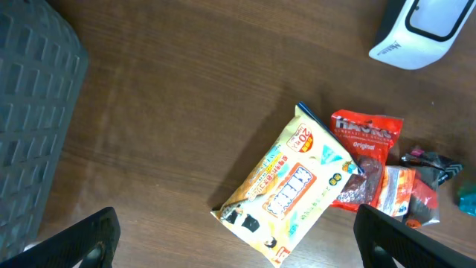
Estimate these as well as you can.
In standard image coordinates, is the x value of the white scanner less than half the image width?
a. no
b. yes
a
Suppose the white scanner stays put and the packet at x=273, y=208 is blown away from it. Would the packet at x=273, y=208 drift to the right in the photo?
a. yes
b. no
b
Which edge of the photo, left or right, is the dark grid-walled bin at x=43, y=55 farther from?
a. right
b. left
a
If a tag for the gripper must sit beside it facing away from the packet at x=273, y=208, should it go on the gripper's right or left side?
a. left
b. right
a
